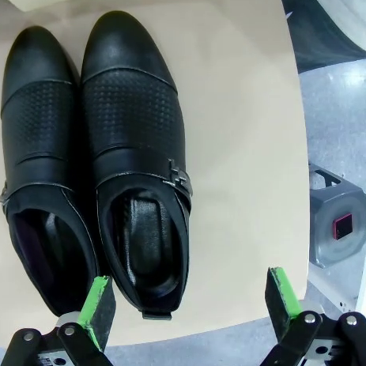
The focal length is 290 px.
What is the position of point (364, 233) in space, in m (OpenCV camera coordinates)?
(0.631, 0.169, 0.855)

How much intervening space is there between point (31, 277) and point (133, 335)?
0.16 meters

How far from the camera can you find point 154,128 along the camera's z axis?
22.0cm

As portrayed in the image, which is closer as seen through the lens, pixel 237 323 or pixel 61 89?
pixel 61 89

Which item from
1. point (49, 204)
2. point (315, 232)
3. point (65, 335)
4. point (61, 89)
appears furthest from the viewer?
point (315, 232)

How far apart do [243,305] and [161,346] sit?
1224 mm

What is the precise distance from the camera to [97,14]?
241mm

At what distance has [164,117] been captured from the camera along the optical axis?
8.97 inches

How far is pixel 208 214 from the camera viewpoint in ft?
0.94

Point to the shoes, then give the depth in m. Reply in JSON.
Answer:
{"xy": [131, 149], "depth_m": 0.208}

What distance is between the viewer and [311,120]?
1.20 metres

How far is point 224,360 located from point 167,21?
5.226 feet

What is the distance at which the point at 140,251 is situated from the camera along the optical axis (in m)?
0.22

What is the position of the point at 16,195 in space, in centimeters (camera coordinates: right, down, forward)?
(-12.0, 0.8, 18.5)

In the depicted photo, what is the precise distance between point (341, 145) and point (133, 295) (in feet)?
4.33

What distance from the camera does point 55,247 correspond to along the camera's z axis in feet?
0.69

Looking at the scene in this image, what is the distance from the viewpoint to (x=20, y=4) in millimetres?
213

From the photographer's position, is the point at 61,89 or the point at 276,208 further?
the point at 276,208
